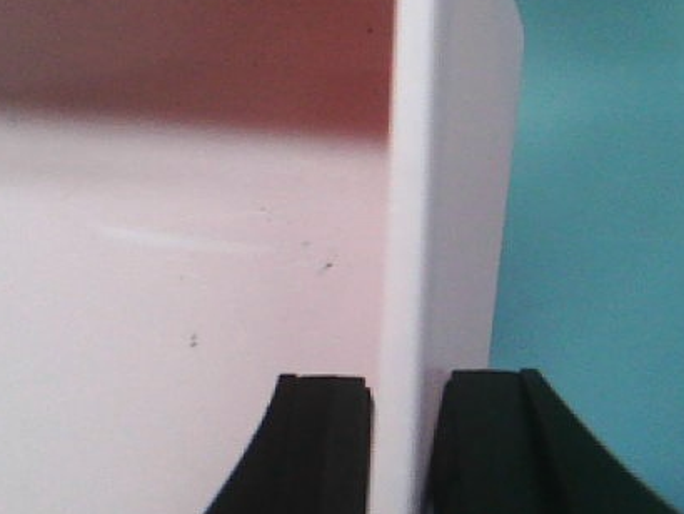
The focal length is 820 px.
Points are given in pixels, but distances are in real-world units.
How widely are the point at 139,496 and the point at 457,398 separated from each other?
4.45 inches

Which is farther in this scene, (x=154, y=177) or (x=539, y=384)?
(x=154, y=177)

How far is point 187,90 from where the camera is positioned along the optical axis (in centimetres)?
19.7

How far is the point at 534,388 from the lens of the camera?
0.107 metres

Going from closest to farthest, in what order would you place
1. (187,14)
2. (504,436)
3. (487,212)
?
(504,436), (487,212), (187,14)

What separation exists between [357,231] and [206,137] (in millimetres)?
43

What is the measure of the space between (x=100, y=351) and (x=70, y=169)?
0.045m

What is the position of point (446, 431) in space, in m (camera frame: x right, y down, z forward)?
(0.013, 0.022, 0.103)

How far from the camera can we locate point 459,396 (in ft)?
0.348

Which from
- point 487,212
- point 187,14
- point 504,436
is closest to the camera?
point 504,436

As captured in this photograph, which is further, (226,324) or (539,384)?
(226,324)

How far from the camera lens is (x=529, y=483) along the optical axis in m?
0.090

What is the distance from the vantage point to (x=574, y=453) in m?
0.091

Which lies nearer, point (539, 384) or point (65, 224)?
point (539, 384)

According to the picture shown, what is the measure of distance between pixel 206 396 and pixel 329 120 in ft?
0.224

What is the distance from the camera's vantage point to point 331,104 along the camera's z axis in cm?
18.7

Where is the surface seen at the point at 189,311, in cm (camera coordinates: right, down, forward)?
(-3.5, 1.2, 19.4)

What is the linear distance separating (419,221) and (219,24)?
109 millimetres

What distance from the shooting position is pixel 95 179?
0.667 feet

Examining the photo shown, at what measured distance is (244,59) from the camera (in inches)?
7.59

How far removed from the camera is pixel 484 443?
0.096 meters

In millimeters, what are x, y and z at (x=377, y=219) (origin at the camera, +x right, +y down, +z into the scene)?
(8, -8, 183)
